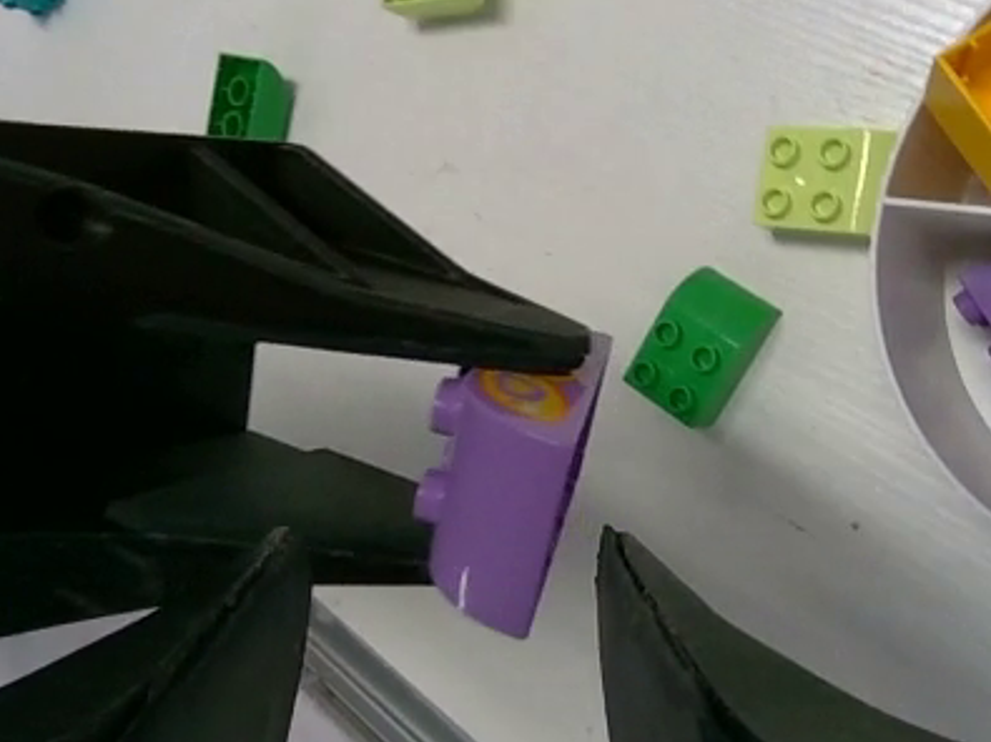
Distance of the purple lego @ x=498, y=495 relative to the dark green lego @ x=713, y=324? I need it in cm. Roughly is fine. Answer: 21 cm
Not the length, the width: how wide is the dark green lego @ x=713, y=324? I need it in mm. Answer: 36 mm
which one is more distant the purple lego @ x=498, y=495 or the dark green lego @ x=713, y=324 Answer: the dark green lego
